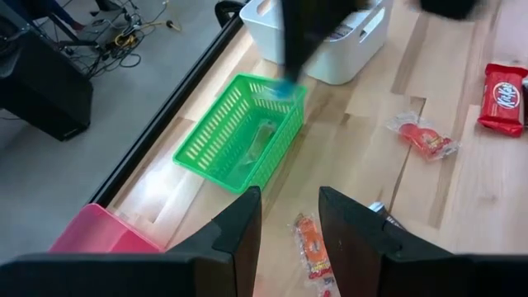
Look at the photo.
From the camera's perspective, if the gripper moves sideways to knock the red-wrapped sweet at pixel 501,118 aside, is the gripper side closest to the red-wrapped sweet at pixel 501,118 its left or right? right
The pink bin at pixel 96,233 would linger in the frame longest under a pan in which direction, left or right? left
